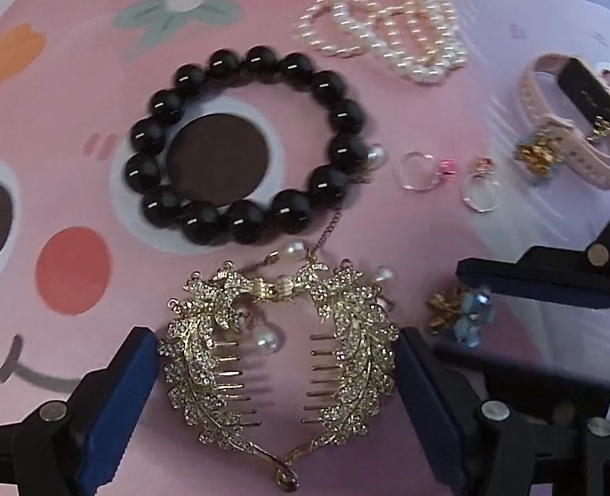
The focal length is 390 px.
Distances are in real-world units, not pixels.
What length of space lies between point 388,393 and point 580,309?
0.096 m

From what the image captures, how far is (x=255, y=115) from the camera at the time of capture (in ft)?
0.501

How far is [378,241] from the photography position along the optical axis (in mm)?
140

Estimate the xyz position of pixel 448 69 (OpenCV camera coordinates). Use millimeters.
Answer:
(72, -85, 168)

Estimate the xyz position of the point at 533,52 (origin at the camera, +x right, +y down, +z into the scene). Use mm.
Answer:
(136, -110, 180)

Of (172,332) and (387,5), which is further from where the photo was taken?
(387,5)

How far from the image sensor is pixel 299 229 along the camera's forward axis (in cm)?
13.3

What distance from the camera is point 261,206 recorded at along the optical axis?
131 mm

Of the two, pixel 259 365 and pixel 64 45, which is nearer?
pixel 259 365

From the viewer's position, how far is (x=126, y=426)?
0.269 feet

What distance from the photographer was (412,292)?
5.33 inches

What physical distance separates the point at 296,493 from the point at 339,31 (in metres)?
0.197

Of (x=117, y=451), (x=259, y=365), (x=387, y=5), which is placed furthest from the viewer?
(x=387, y=5)

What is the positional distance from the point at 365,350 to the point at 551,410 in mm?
61

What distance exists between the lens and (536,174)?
15.0cm

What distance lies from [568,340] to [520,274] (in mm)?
64

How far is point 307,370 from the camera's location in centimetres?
12.5
